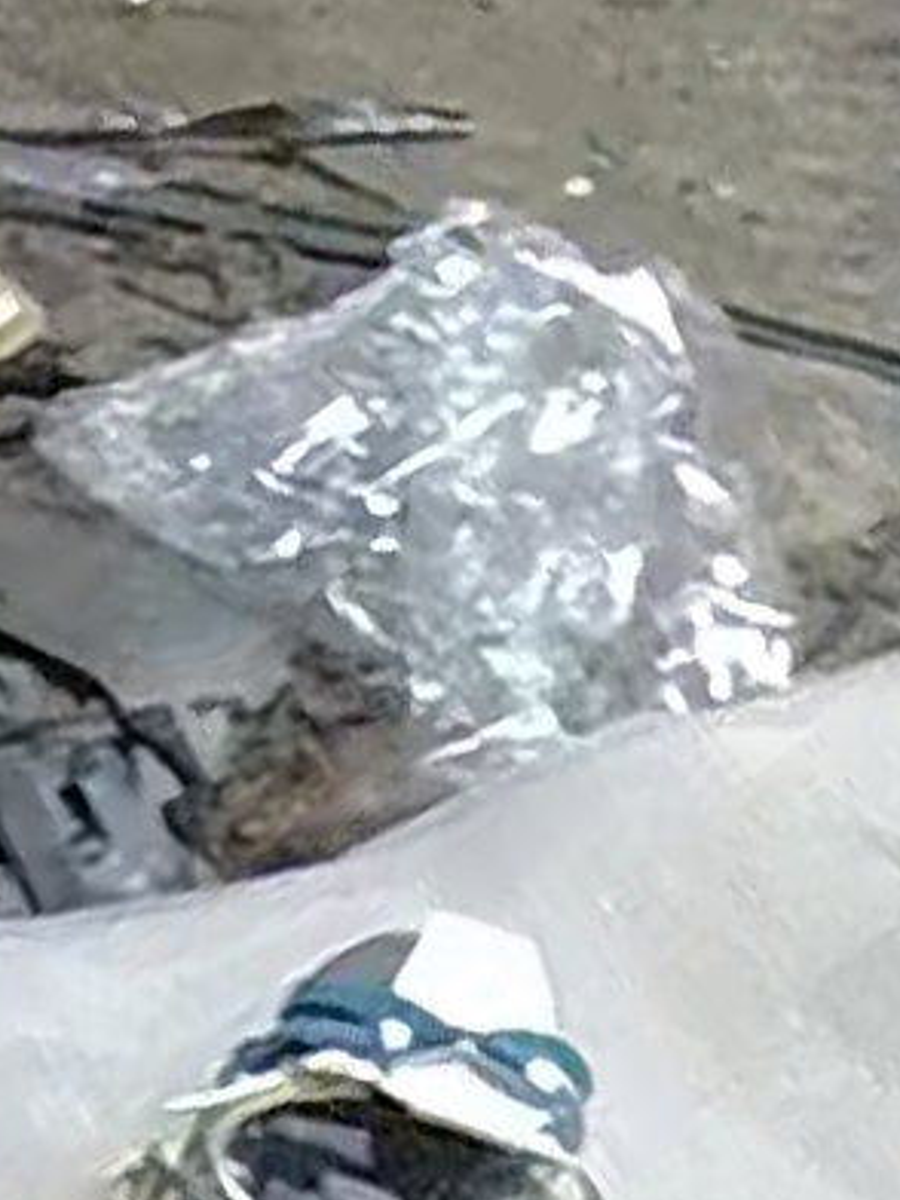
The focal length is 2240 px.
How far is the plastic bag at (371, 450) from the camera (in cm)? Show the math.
Endpoints: (70, 483), (718, 316)
Physical size ≈ 34.1 cm
Size in the image = sqrt((718 - 70)^2 + (483 - 316)^2) = 669 px
Depth = focal length * physical size / size in the image = 2240 * 34.1 / 669 = 114.2 cm
